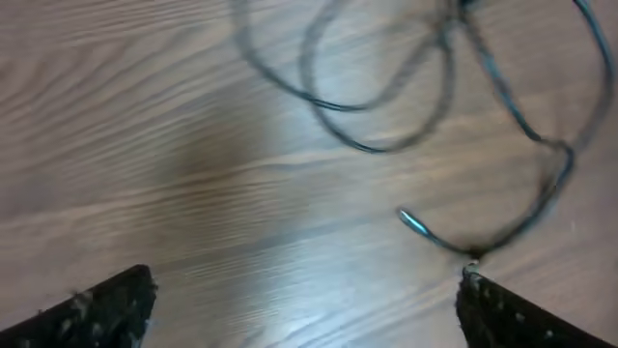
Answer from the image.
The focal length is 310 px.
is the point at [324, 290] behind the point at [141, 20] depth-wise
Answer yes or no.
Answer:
Yes
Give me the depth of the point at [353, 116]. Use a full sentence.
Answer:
In camera coordinates, the point at [353, 116] has a depth of 282mm.
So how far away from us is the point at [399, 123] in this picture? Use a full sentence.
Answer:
In camera coordinates, the point at [399, 123] has a depth of 288mm.
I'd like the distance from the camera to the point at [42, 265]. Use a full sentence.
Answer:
Along the camera's viewing axis, the point at [42, 265] is 272mm out.
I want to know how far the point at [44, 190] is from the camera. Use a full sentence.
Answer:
From where the picture was taken, the point at [44, 190] is about 262mm away.
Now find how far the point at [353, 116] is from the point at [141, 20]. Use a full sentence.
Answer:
The point at [141, 20] and the point at [353, 116] are 191mm apart.
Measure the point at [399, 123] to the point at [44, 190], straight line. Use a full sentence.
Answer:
The point at [399, 123] and the point at [44, 190] sit about 313mm from each other.
